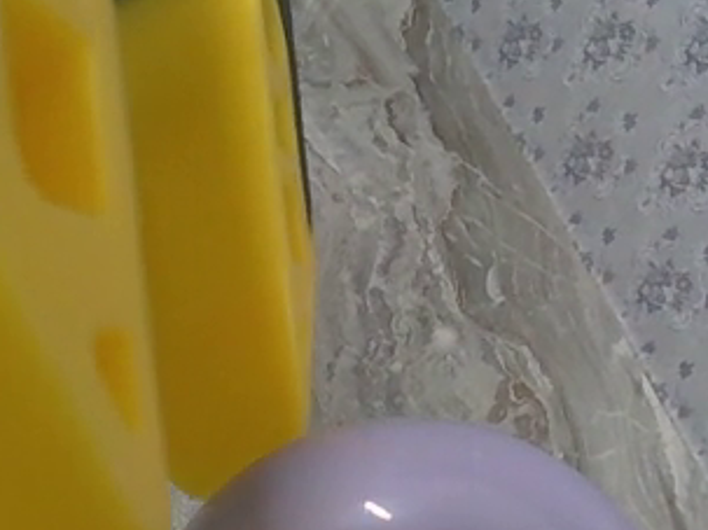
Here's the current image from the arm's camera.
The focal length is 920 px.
Comparing how far pixel (582, 215) and pixel (412, 218) are from the camera, the nearer is pixel (412, 218).
Measured in 3D, the distance from pixel (580, 405) to pixel (279, 402) is 53 centimeters.
Of pixel (354, 365) and pixel (566, 262), the more remote from the camera is pixel (566, 262).
